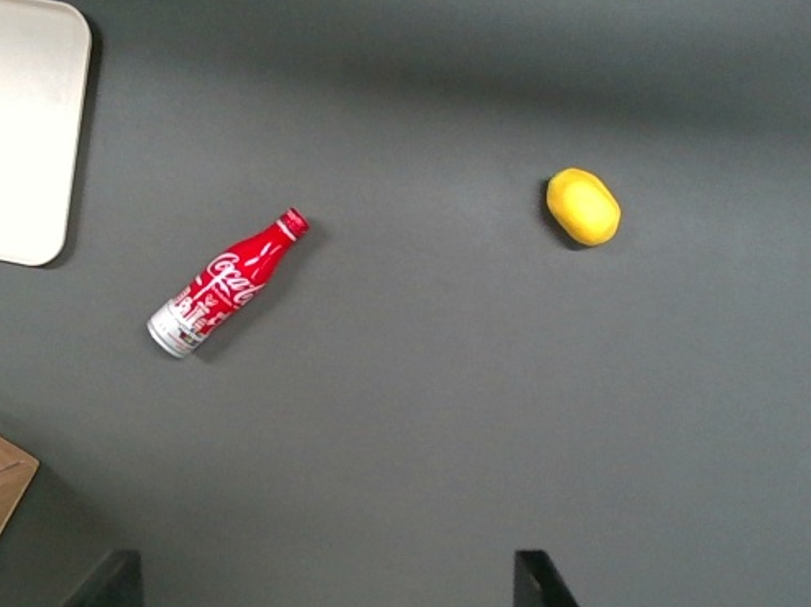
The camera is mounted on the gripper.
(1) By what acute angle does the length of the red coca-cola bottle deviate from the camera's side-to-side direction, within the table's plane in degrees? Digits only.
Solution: 42
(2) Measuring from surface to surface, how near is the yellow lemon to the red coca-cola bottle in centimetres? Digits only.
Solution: 23.8
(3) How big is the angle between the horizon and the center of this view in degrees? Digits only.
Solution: 88
